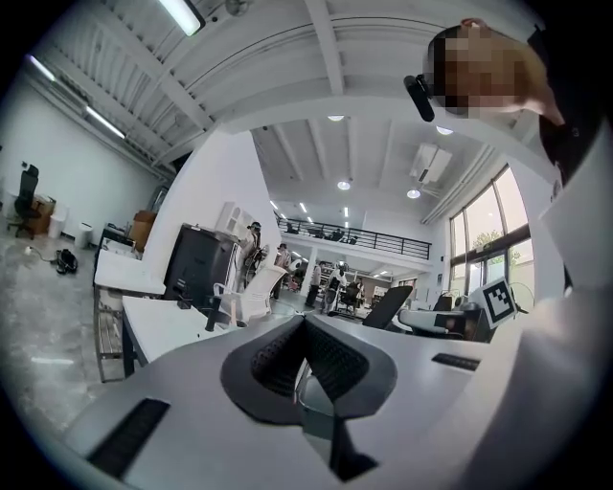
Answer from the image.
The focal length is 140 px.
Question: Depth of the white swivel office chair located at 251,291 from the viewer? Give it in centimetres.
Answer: 114.4 cm

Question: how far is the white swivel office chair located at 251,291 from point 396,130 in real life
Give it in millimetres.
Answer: 5694 mm

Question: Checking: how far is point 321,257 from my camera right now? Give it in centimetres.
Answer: 669.9 cm

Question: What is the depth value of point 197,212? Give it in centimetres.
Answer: 212.7 cm

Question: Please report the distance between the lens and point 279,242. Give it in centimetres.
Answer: 535.8 cm

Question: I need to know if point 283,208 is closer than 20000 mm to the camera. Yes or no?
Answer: yes

